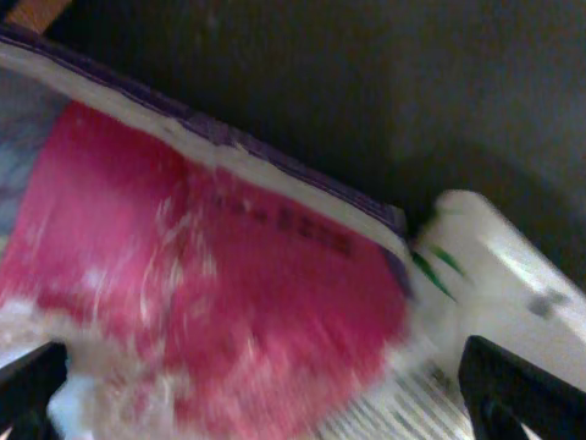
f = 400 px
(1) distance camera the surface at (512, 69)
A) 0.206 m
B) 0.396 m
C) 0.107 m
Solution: C) 0.107 m
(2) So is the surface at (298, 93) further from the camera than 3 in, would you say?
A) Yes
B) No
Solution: A) Yes
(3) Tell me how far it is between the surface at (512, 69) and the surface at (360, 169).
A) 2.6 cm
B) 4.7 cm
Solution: B) 4.7 cm
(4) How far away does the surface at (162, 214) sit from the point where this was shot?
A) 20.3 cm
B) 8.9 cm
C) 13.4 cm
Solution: B) 8.9 cm
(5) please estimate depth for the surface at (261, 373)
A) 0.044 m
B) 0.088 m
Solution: B) 0.088 m
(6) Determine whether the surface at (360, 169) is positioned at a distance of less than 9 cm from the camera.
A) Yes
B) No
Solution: B) No
